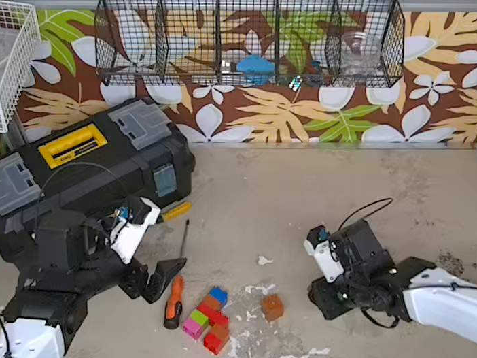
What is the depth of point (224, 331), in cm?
90.9
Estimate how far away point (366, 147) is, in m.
1.251
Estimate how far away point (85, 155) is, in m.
0.969
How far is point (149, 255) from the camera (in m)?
1.036
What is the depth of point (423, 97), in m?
1.155
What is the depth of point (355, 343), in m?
0.924
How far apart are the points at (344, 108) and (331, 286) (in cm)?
52.0
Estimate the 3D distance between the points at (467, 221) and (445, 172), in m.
0.152
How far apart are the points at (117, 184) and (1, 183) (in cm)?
20.9
